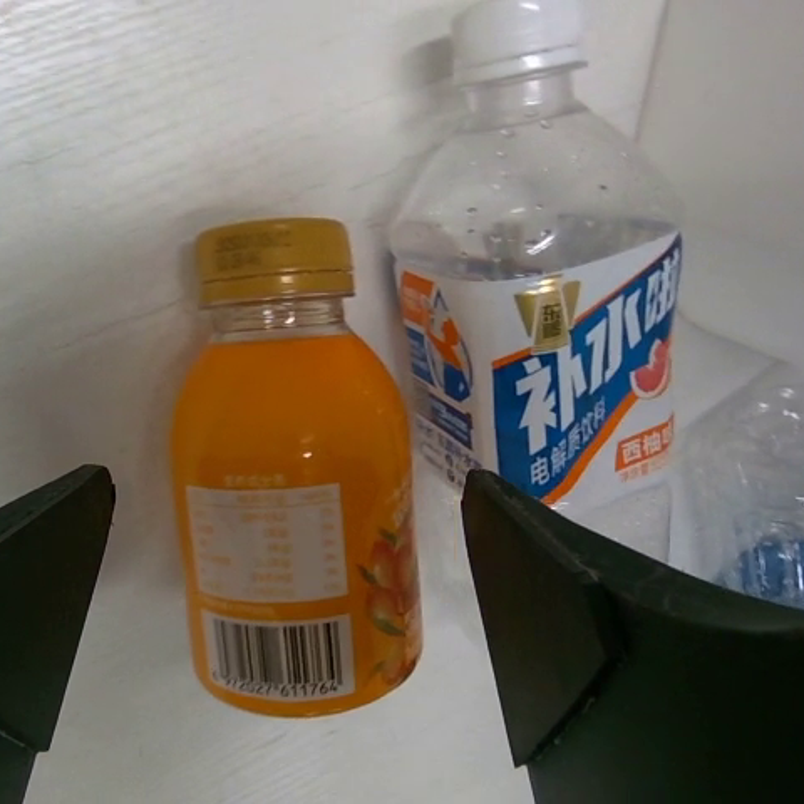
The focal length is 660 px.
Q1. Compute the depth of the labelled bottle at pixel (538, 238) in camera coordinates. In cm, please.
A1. Approximately 14.8 centimetres.

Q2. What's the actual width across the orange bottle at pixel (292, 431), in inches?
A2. Approximately 2.3 inches.

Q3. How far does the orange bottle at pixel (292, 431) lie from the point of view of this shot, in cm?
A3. Approximately 14.6 centimetres.

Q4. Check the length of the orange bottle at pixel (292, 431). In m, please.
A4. Approximately 0.114 metres.

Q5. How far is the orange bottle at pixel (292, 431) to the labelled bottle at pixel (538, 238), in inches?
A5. Approximately 2.8 inches.

